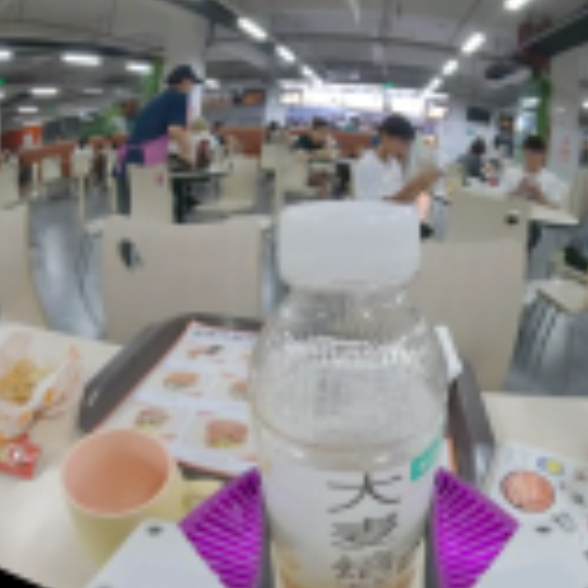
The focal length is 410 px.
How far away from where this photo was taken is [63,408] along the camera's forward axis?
39.6 cm

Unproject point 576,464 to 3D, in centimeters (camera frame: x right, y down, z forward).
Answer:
(29.3, 18.1, 32.7)

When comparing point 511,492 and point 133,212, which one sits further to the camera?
point 133,212

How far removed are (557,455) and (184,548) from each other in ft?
1.370

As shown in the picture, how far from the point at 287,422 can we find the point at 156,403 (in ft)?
1.257

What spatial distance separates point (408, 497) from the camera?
0.314ft

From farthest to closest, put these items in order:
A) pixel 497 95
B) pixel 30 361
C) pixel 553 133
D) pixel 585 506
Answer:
1. pixel 497 95
2. pixel 553 133
3. pixel 30 361
4. pixel 585 506

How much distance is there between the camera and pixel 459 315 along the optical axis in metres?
0.717

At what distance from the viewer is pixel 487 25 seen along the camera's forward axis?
4942 millimetres

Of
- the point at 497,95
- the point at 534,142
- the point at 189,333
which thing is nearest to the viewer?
the point at 189,333

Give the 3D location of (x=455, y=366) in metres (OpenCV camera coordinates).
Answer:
(0.189, 0.085, 0.451)

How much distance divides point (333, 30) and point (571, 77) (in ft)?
13.870

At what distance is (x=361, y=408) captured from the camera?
0.288 ft

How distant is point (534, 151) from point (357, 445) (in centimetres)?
319.5

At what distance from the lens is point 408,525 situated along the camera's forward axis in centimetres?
10.1

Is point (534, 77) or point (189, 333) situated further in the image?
point (534, 77)

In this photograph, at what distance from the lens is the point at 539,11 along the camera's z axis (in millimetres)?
4031

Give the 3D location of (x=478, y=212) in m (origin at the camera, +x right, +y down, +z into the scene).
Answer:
(0.778, -0.360, 1.598)

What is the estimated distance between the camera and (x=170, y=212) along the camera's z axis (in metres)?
2.142

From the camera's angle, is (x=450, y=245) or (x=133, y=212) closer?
(x=450, y=245)

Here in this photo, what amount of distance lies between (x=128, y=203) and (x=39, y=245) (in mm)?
2584

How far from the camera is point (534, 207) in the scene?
214.0 cm

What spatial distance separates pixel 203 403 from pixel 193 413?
0.018 metres
